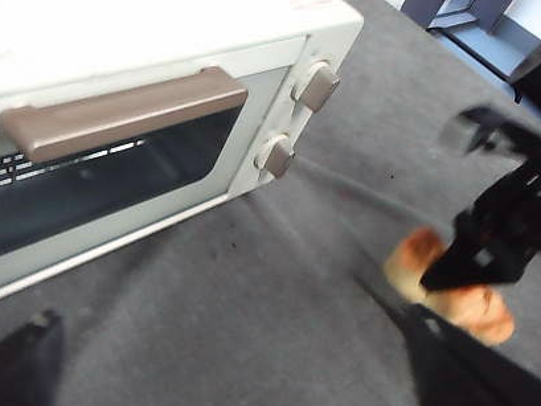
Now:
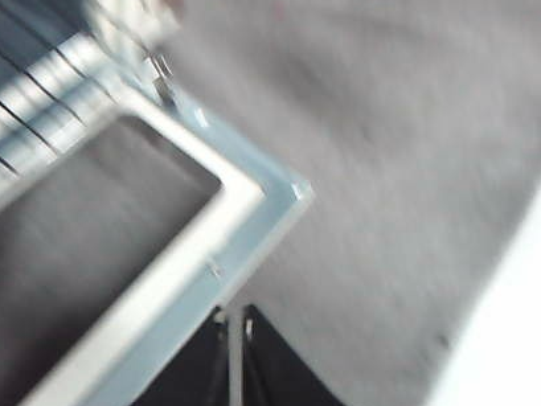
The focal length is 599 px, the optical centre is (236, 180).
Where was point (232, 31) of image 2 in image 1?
[304, 199]
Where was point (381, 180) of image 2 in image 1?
hidden
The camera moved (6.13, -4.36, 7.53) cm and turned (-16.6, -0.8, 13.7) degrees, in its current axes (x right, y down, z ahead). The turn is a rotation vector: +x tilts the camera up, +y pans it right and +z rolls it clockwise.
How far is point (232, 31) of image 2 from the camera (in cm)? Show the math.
Match in image 1: (304, 199)
Lens distortion: small
With the camera's turn undone = (304, 199) rotated by (16.6, 0.8, -13.7) degrees = (297, 5)
Disparity in x = 297 - 232 = 65 px
Pixels from centre = 297 - 236 = 61 px
Depth = (focal length × move right - pixels from centre × move ahead) / disparity = (599 × 6.13 - 61 × 7.53) / 65 = (3671.87 - 459.33) / 65 = 3212.54 / 65 = 49.4 cm
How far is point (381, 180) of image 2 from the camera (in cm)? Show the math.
Match in image 1: hidden, so can't triangulate
Estimated depth ≈ 44.7 cm
